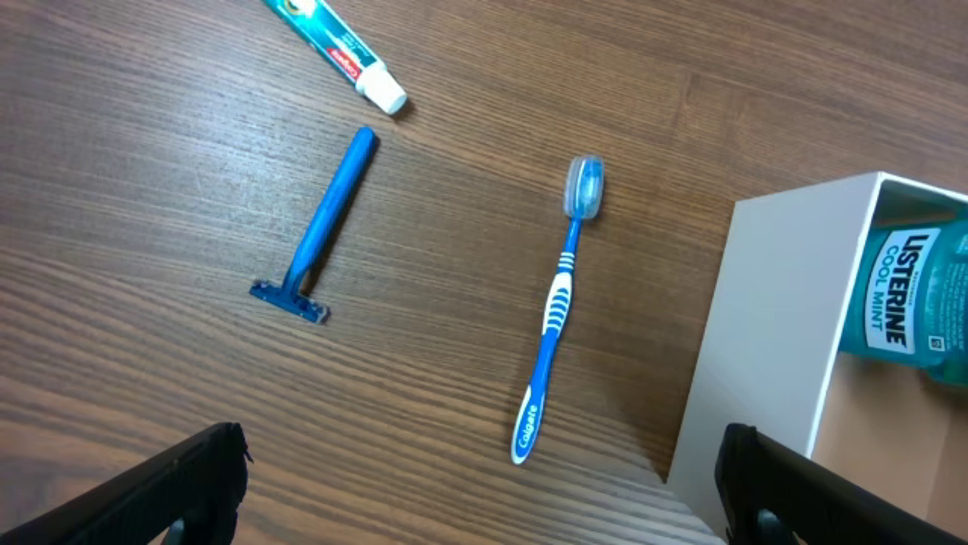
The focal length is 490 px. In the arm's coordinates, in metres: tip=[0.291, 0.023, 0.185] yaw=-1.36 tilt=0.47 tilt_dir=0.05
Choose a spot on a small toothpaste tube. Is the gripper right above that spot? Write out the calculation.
Small toothpaste tube: pixel (368, 74)
Spot straight below the gripper: (453, 334)
Error right in the image ≈ -0.049 m
Error up in the image ≈ 0.143 m
Image right, in the arm's axes = (cos(yaw), sin(yaw)) = (cos(-1.36), sin(-1.36)) = (0.209, -0.978)
Image up, in the arm's axes = (-sin(yaw), cos(yaw)) = (0.978, 0.209)
Move = error right × image right + error up × image up = -0.049 × (0.209, -0.978) + 0.143 × (0.978, 0.209) = (0.130, 0.078) m
Goal = tip + move = (0.291, 0.023) + (0.130, 0.078) = (0.421, 0.101) m
Length of the move = √(0.130² + 0.078²) = 0.152 m
Lined up (within 0.02 m)? 0.152 ≥ 0.02, so no
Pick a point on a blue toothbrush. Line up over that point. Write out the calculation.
Blue toothbrush: pixel (586, 173)
Spot straight below the gripper: (453, 334)
Error right in the image ≈ 0.073 m
Error up in the image ≈ 0.093 m
Image right, in the arm's axes = (cos(yaw), sin(yaw)) = (cos(-1.36), sin(-1.36)) = (0.209, -0.978)
Image up, in the arm's axes = (-sin(yaw), cos(yaw)) = (0.978, 0.209)
Move = error right × image right + error up × image up = 0.073 × (0.209, -0.978) + 0.093 × (0.978, 0.209) = (0.106, -0.052) m
Goal = tip + move = (0.291, 0.023) + (0.106, -0.052) = (0.397, -0.029) m
Length of the move = √(0.106² + (-0.052)²) = 0.118 m
Already lined up (within 0.02 m)? 0.118 ≥ 0.02, so no
